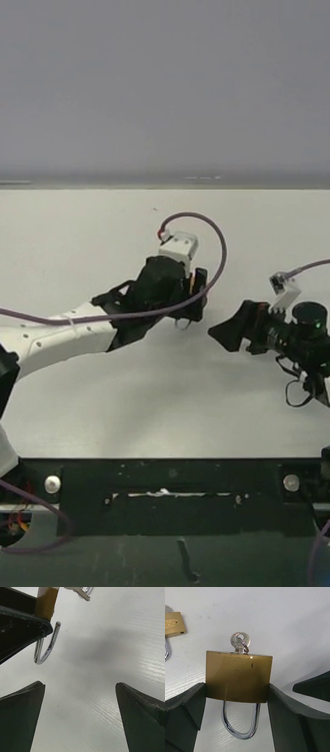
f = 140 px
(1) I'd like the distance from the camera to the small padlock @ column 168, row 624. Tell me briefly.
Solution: The depth of the small padlock @ column 168, row 624 is 0.233m.
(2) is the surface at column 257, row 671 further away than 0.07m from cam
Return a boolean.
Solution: True
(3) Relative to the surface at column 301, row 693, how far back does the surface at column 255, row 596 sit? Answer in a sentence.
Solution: The offset in depth of the surface at column 255, row 596 relative to the surface at column 301, row 693 is 0.074m.
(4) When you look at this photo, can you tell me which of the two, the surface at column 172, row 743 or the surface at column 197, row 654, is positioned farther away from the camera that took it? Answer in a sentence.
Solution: Given the surface at column 172, row 743 and the surface at column 197, row 654, the farther one from the lens is the surface at column 197, row 654.
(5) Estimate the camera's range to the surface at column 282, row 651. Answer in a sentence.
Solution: The surface at column 282, row 651 appears at a camera distance of 0.297m.
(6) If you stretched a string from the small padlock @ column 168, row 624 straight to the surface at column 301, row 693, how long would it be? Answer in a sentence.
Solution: The vector from the small padlock @ column 168, row 624 to the surface at column 301, row 693 has a length of 0.262m.
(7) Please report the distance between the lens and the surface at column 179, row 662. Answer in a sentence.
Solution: The z-distance from the camera to the surface at column 179, row 662 is 0.244m.
